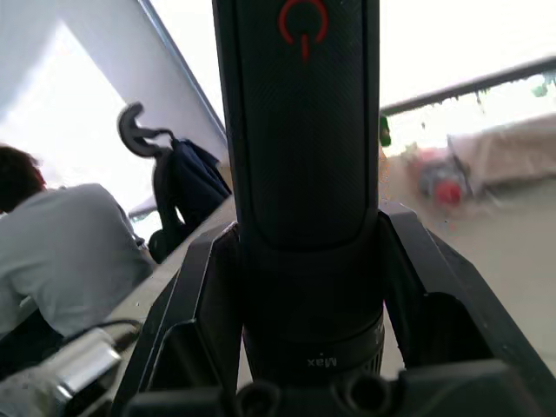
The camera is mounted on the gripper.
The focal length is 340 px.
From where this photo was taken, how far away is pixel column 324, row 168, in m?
Somewhere near 0.069 m.
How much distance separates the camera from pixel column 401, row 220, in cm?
7.5 cm, roughly.
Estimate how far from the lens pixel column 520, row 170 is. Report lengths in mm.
Pixel column 520, row 170 sits about 421 mm away.
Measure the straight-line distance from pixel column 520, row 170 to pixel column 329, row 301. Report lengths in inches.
~18.0 in
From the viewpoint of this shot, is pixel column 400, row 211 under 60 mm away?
nope
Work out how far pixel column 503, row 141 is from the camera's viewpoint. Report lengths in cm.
Maybe 45.7 cm.
